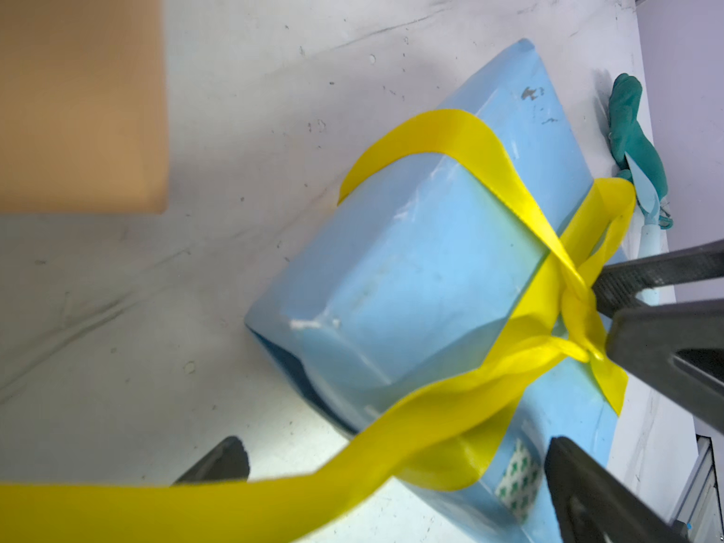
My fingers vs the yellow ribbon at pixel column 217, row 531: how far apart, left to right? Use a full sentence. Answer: The left/right gap between the gripper fingers and the yellow ribbon at pixel column 217, row 531 measures 3.0 cm left.
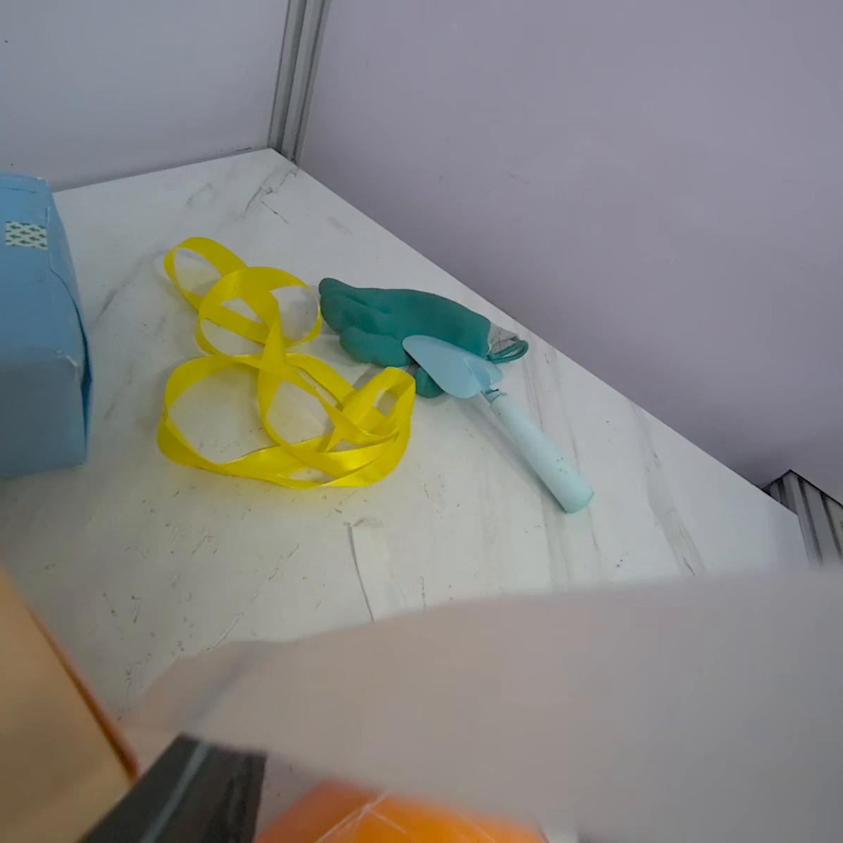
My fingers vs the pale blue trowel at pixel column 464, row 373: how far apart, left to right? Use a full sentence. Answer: The left/right gap between the gripper fingers and the pale blue trowel at pixel column 464, row 373 measures 3.3 cm right.
